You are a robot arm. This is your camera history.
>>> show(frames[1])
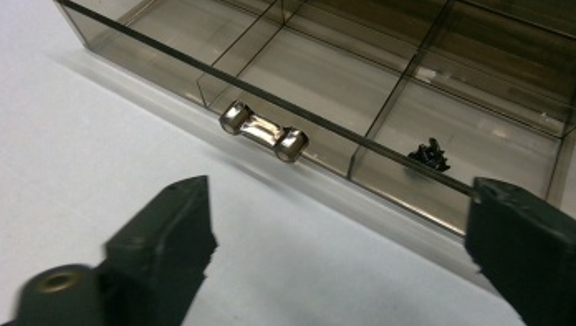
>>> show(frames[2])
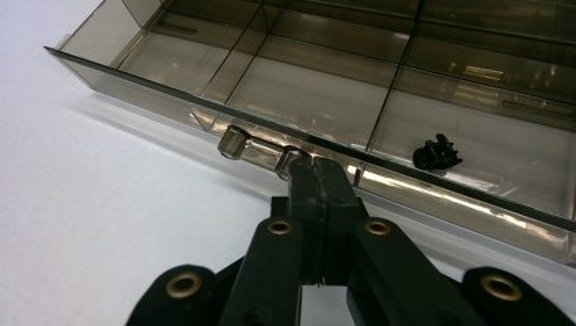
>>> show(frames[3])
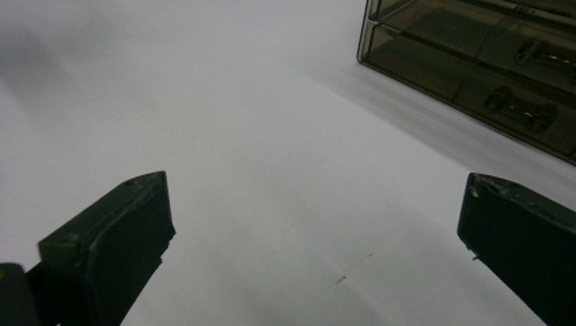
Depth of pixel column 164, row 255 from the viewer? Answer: Maybe 14.3 cm.
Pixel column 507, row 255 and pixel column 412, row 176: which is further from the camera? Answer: Pixel column 412, row 176 is further away.
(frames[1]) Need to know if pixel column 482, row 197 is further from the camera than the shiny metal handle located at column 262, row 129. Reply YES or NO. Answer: NO
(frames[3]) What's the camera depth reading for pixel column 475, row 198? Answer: Close to 8.2 cm.
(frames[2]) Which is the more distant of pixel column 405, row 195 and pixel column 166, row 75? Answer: Pixel column 166, row 75.
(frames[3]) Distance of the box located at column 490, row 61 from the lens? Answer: Close to 17.2 cm.
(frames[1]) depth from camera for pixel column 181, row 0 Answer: The depth is 21.0 cm.
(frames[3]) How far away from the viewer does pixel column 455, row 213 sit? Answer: Estimated at 15.4 cm.
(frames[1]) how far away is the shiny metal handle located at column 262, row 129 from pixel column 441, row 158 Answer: Close to 7.1 cm.
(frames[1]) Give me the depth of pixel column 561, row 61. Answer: The depth is 17.8 cm.
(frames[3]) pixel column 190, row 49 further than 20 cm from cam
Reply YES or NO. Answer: YES
